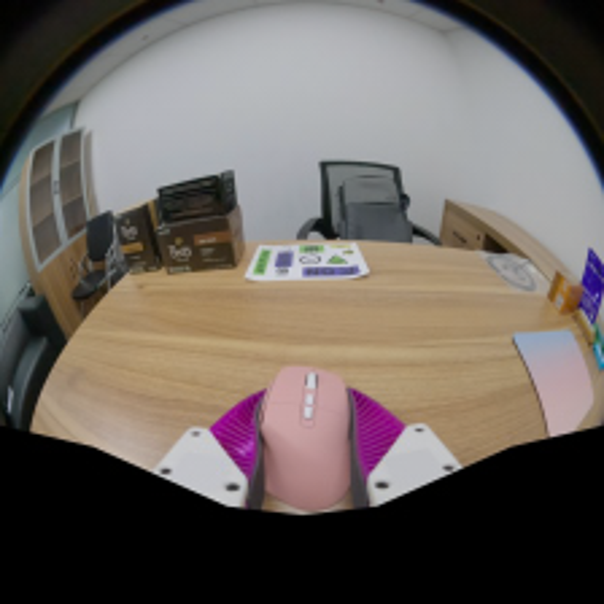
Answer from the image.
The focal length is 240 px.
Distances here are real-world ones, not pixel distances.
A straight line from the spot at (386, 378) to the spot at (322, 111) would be one hundred sixty-one centimetres long.
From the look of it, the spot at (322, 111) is one hundred fifteen centimetres from the camera.
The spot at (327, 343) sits twenty-six centimetres from the camera.
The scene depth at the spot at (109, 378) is twenty-one centimetres.
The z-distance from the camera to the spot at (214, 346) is twenty-six centimetres.
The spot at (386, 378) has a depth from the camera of twenty-two centimetres.
